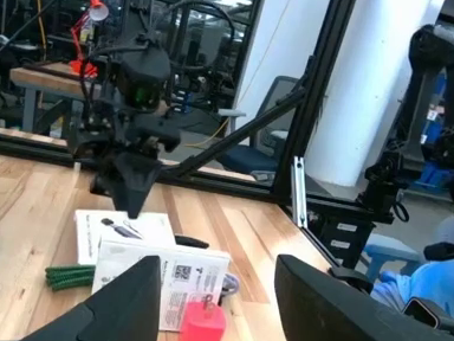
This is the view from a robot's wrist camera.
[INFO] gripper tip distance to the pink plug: 23.0 centimeters
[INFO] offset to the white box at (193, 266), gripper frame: left by 0.5 centimeters, then down by 10.7 centimeters, then forward by 19.7 centimeters
